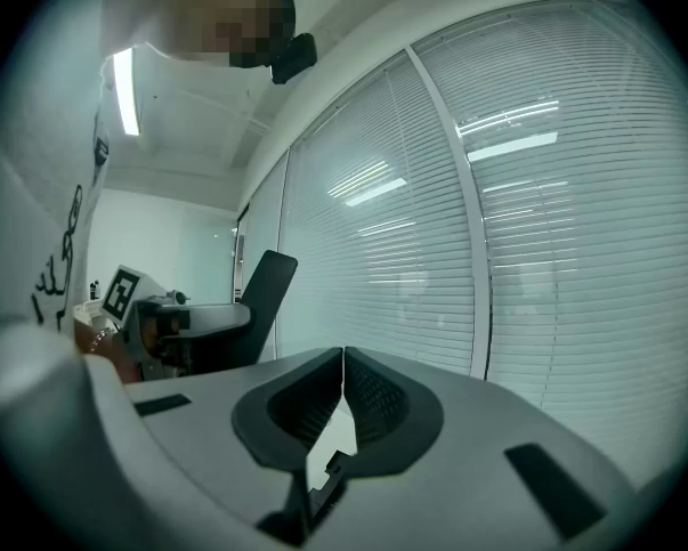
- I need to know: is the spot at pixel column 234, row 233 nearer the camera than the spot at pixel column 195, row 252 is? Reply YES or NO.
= NO
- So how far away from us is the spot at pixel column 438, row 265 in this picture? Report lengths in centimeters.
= 40.6
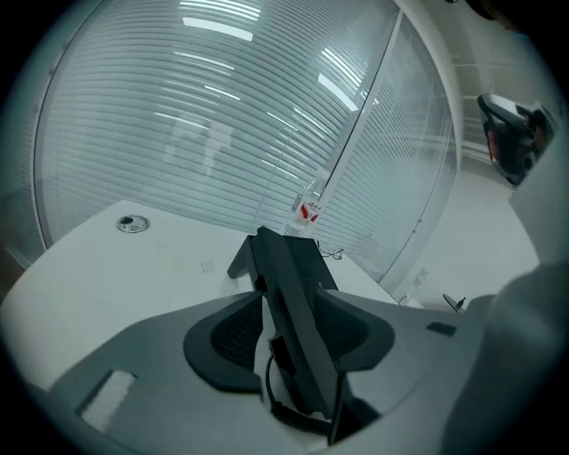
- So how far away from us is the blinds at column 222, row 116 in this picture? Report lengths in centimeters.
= 24.1
